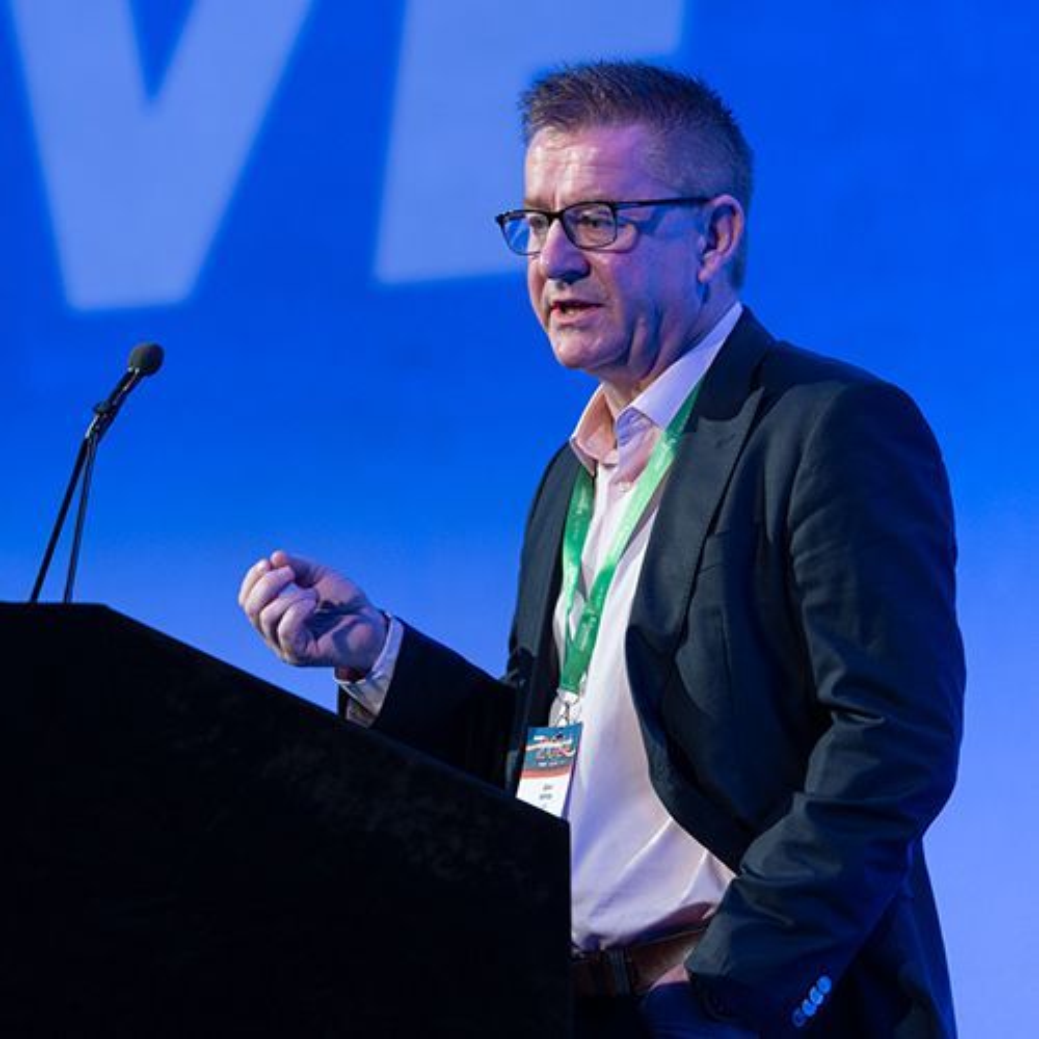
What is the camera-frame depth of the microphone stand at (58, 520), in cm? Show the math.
Edges: (87, 439), (32, 603)
True span across the line of sight ≈ 13.4 cm
Span in pixels = √((87 − 32)² + (603 − 439)²) = 173 px
Focal length ≈ 5810 px
Depth = focal length × true span / span in pixels = 5810 × 13.4 / 173 = 450.0 cm
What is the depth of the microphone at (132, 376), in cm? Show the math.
Edges: (161, 345), (85, 437)
True span across the line of sight ≈ 9.3 cm
Span in pixels = √((161 − 85)² + (437 − 345)²) = 119 px
Depth = focal length × true span / span in pixels = 5810 × 9.3 / 119 = 454.1 cm
